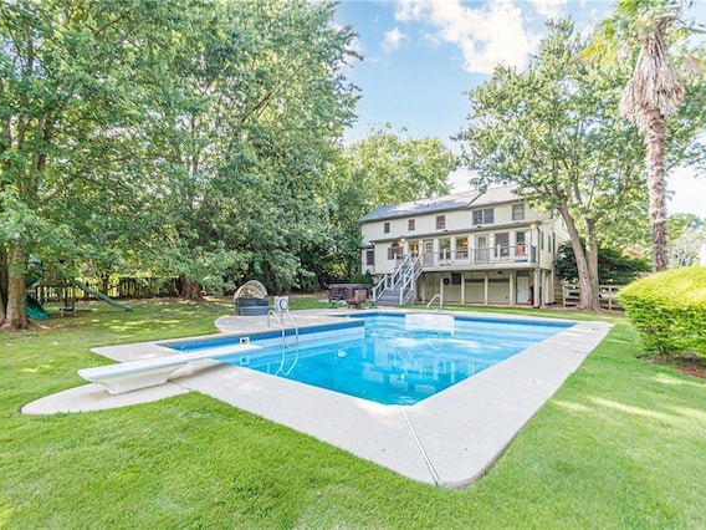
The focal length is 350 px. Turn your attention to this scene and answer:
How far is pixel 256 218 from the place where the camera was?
49.5 ft

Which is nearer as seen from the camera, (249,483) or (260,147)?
(249,483)

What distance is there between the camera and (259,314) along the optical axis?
522 inches

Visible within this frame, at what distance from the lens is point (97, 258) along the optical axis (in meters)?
8.61

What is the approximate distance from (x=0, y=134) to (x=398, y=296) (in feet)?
51.5

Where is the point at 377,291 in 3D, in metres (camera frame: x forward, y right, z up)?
(21.18, 1.41, -1.59)

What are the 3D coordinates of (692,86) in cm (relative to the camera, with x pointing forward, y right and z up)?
(1356, 1256, 662)

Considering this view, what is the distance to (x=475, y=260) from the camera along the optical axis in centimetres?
1955

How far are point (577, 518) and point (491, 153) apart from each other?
18242mm

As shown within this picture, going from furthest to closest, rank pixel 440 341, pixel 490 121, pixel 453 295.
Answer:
pixel 453 295 → pixel 490 121 → pixel 440 341

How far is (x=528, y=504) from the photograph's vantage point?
243 centimetres

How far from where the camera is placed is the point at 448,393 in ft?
15.6

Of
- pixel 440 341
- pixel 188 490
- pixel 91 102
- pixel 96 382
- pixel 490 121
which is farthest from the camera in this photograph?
pixel 490 121

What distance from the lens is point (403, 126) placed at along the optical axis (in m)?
33.7

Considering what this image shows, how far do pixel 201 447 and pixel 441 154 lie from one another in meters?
34.3

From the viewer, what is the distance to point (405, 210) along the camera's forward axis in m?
24.0

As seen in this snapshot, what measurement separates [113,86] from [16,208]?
3403 mm

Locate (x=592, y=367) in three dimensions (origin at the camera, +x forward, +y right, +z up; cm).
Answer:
(623, 410, -176)

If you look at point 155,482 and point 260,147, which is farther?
point 260,147

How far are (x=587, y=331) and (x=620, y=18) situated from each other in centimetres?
858

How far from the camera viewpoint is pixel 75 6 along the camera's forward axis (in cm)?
888

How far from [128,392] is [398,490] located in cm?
396

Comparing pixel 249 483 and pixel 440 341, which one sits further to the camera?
pixel 440 341
